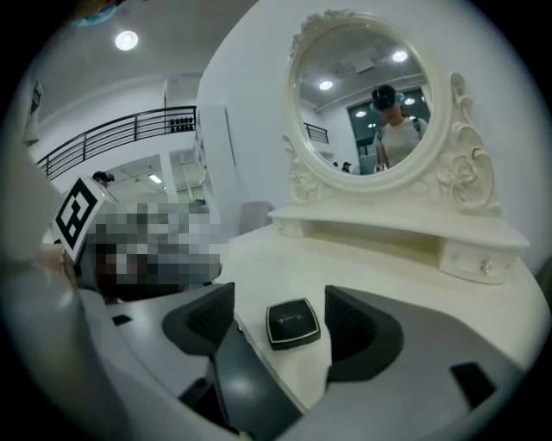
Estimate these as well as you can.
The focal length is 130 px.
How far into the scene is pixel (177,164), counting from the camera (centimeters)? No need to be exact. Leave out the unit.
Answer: 294
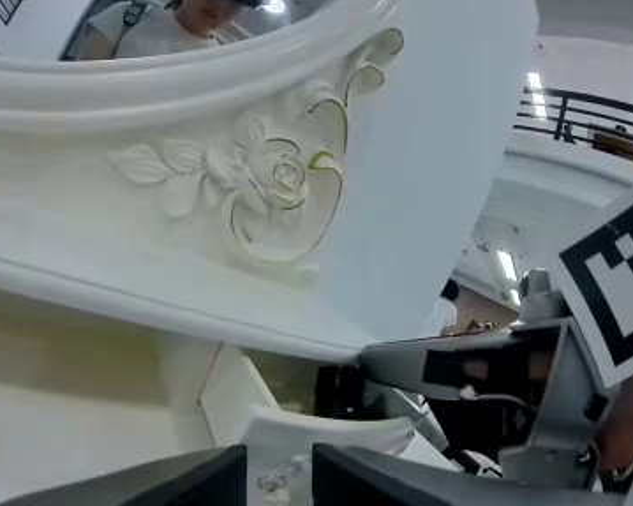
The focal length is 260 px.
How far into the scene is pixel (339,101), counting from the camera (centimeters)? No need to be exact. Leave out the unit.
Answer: 26
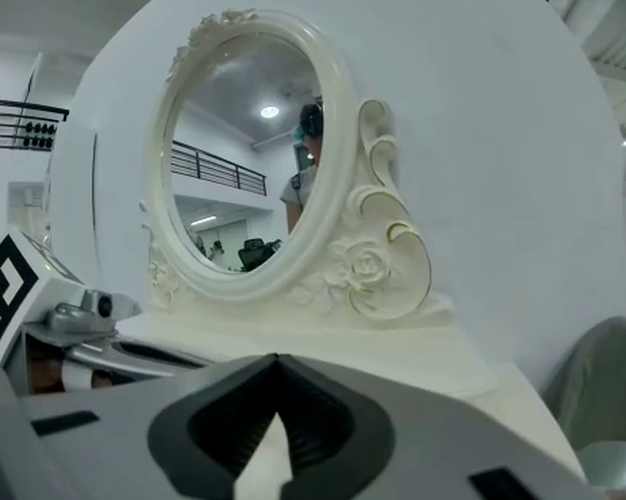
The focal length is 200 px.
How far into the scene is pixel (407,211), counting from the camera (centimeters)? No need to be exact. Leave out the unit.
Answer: 26
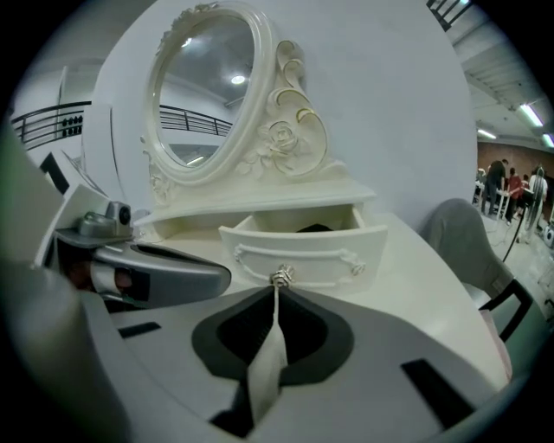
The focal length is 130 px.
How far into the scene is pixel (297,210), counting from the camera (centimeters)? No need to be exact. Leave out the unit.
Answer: 18
